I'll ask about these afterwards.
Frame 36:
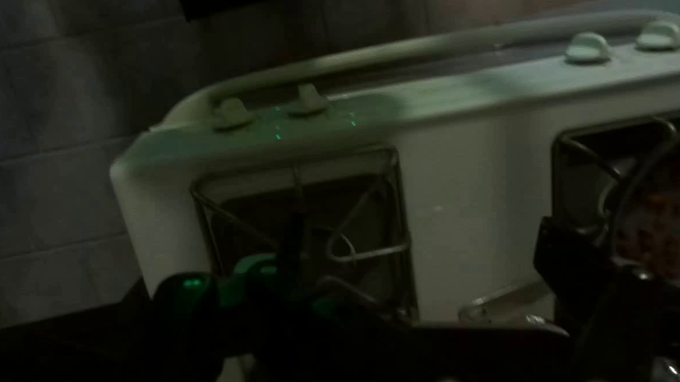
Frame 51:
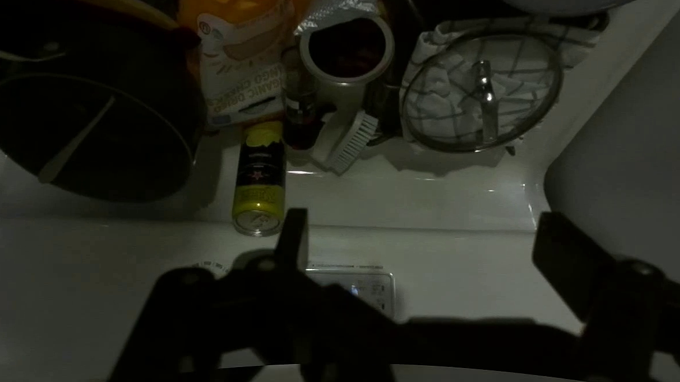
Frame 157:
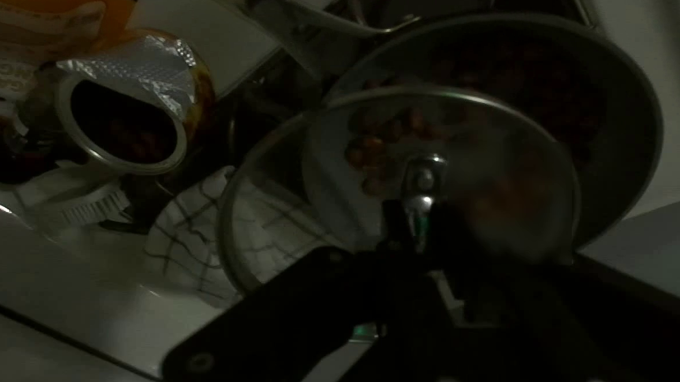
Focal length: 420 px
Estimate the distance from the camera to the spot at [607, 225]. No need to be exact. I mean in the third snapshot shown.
Approximately 0.26 m.

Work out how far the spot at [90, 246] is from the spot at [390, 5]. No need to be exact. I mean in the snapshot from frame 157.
I get 0.40 m.

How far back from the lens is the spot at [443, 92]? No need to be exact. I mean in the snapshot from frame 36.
It's 0.56 m away.

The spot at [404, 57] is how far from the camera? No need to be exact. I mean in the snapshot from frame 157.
Somewhere near 0.23 m.

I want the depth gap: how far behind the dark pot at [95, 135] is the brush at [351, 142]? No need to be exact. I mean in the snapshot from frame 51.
About 0.10 m further away.

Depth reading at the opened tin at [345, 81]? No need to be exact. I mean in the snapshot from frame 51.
Roughly 0.41 m from the viewpoint.

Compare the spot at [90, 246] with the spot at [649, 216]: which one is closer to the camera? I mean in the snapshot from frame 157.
The nearer one is the spot at [649, 216].

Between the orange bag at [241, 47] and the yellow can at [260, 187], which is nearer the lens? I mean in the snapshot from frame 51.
The orange bag is nearer the lens.

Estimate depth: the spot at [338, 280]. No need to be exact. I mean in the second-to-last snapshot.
0.50 m from the camera.

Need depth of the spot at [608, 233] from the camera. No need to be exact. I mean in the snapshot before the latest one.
It's about 0.54 m away.

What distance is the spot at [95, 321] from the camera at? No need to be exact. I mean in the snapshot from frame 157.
I'd estimate 0.45 m.

